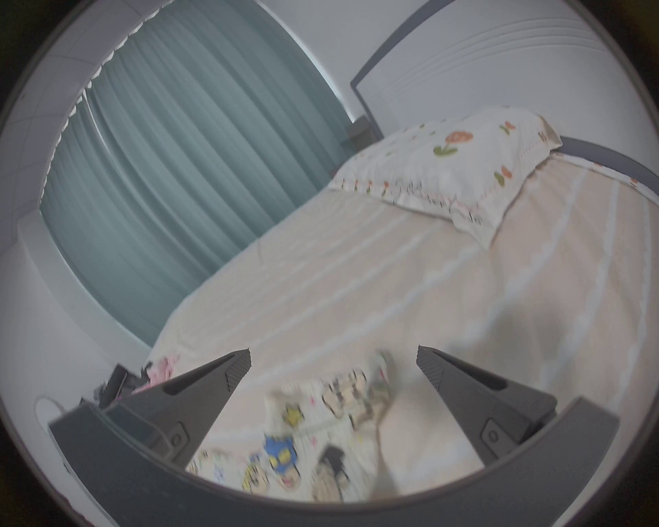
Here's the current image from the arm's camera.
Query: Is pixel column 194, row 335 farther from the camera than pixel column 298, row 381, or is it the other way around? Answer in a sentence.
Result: Pixel column 194, row 335 is the more distant one.
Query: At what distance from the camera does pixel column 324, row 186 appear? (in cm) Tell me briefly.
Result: Looks like 131.2 centimetres.
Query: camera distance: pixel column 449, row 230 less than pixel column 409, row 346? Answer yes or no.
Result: no
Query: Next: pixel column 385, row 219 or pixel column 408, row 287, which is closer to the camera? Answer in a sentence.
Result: It's pixel column 408, row 287.
